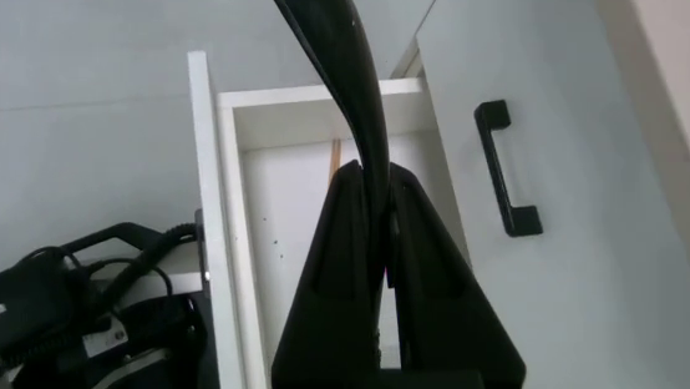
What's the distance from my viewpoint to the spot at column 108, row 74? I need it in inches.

Around 37.0 in

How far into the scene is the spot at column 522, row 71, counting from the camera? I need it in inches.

Around 11.0 in

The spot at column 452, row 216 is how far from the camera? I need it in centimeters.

Around 57.2 cm

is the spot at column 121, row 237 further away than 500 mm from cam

Yes

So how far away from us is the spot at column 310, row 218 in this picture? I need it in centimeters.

Around 55.0 cm

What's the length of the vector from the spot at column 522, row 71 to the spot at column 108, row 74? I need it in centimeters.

Around 96.7 cm

